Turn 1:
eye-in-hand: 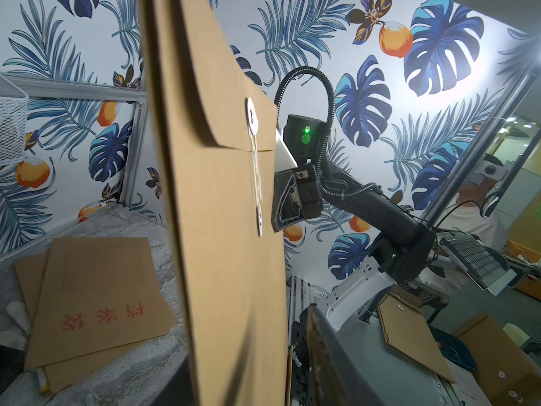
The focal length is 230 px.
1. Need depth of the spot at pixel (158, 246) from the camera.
76.7 cm.
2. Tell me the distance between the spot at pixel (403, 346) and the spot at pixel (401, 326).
10.2 cm.
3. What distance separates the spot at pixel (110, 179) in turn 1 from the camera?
82.6 cm.
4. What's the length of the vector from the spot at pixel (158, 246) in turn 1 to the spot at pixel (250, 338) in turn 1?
76.2 cm.
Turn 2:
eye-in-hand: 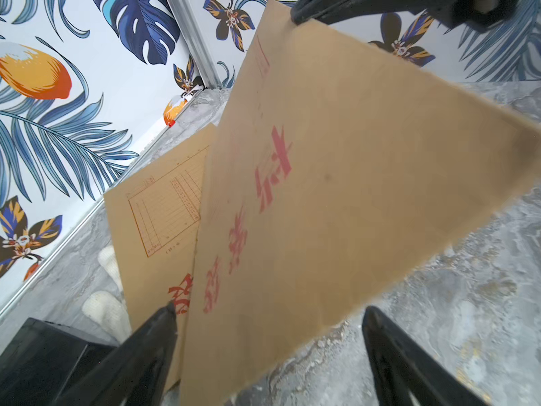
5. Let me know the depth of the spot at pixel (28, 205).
35.0 cm.
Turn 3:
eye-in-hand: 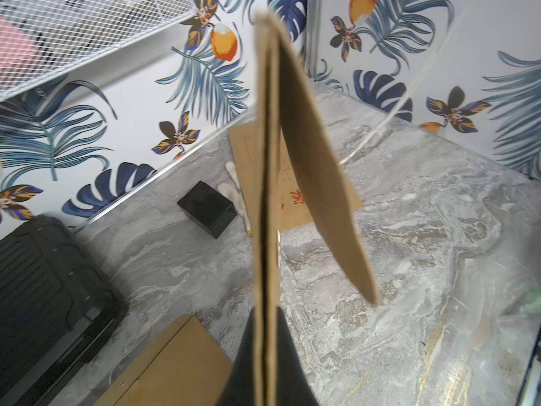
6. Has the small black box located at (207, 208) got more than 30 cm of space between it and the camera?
Yes.
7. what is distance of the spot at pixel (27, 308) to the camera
35.0 cm.
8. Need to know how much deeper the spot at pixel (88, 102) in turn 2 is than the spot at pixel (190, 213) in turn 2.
8.0 cm.
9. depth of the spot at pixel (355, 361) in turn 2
19.7 cm.
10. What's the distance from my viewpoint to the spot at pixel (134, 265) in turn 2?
29.5 cm.
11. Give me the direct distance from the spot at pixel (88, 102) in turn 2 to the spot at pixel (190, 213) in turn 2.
29.5 cm.
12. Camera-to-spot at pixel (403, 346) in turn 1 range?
83.2 cm.
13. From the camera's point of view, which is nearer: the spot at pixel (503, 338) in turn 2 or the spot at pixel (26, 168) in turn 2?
The spot at pixel (503, 338) in turn 2.
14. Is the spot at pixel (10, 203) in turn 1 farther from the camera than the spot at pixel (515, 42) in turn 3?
Yes.
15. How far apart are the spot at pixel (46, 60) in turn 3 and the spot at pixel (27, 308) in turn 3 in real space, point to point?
34.0 cm.
